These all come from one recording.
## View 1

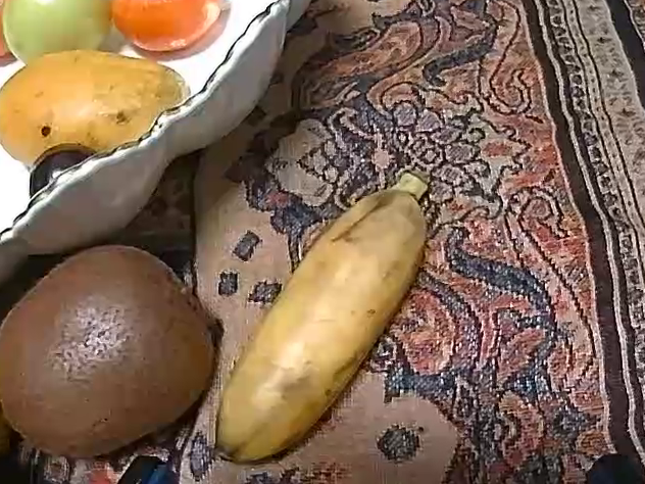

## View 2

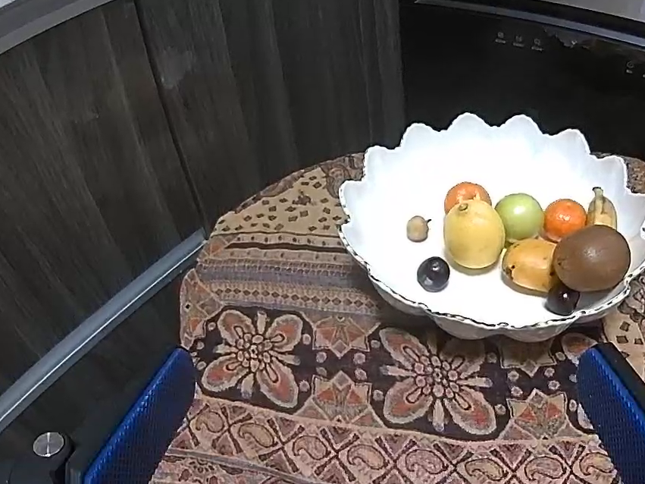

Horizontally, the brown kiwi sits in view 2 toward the right.
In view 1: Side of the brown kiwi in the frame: left.
